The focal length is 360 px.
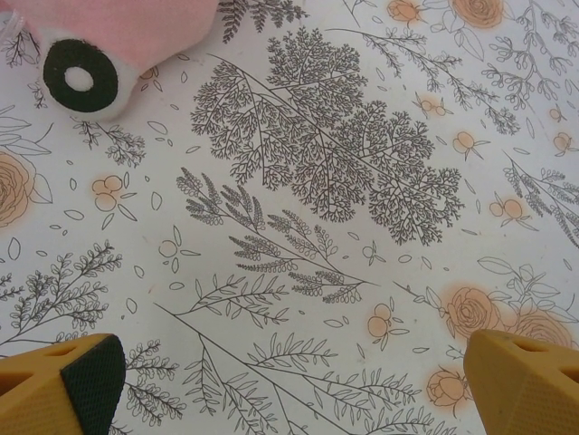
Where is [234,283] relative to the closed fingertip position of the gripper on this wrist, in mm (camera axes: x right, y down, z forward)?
(-26, -4, 75)

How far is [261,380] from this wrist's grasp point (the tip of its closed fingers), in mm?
78

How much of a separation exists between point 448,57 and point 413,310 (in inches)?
6.22

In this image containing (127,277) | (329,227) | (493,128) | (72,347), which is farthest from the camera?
(493,128)

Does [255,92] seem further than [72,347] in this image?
Yes

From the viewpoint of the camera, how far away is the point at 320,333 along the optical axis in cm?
16.9

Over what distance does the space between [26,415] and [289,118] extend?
0.166 metres

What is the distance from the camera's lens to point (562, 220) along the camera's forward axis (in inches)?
8.15

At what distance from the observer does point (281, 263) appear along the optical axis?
174mm

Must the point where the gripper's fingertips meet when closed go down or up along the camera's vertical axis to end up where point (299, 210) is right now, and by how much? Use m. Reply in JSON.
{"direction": "up", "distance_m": 0.038}

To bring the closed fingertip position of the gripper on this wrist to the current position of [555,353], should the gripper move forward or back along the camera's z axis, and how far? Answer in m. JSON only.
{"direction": "back", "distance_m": 0.020}

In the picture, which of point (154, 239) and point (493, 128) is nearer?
point (154, 239)

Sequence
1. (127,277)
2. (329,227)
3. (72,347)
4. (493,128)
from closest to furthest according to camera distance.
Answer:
(72,347) → (127,277) → (329,227) → (493,128)

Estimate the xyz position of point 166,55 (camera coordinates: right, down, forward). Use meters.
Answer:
(-0.057, -0.077, 0.169)

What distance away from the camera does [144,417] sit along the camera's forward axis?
0.149 m

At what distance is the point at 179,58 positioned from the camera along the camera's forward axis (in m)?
0.191

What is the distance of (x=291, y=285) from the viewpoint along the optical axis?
17.3cm

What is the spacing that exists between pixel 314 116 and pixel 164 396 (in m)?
0.156

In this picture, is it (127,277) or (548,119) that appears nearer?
(127,277)

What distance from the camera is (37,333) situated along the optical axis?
15.0 cm

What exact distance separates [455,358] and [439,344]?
11 mm

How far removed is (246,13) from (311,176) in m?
0.105

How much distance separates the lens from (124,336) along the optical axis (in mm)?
155

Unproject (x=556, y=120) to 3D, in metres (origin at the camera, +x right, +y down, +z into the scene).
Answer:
(0.173, -0.062, 0.225)

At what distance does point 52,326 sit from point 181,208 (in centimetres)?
7.5

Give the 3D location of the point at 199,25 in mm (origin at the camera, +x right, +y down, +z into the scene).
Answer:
(-40, -90, 166)

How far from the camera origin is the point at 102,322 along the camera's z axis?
0.155m
